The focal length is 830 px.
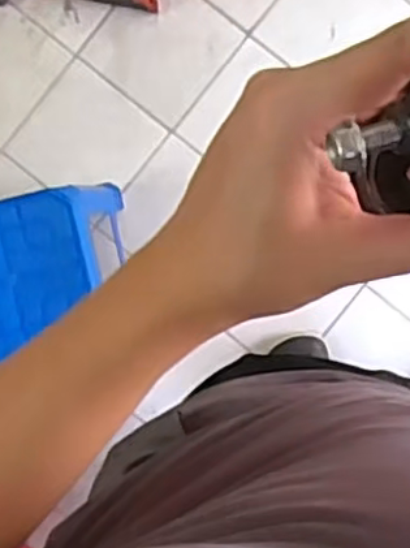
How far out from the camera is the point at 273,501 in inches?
10.91

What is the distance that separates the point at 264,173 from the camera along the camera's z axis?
0.270m

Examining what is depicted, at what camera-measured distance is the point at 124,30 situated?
4.474ft

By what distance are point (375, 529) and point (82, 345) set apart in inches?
4.74

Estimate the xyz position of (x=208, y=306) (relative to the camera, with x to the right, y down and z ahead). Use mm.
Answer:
(2, 12, 291)

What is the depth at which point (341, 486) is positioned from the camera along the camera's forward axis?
11.05 inches

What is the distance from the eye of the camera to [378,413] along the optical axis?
1.171 ft

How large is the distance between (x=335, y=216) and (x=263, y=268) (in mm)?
29

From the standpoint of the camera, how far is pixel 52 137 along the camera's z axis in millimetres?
1381

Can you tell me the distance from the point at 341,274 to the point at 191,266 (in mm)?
54

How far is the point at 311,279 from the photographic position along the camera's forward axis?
0.277m

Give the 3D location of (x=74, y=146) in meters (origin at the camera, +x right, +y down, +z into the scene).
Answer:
(-0.214, -0.209, 1.386)

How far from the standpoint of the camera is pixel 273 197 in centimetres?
27.1

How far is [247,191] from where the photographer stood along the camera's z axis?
27.7 centimetres

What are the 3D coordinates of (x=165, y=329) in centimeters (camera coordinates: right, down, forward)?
(-1.4, 2.0, 29.6)
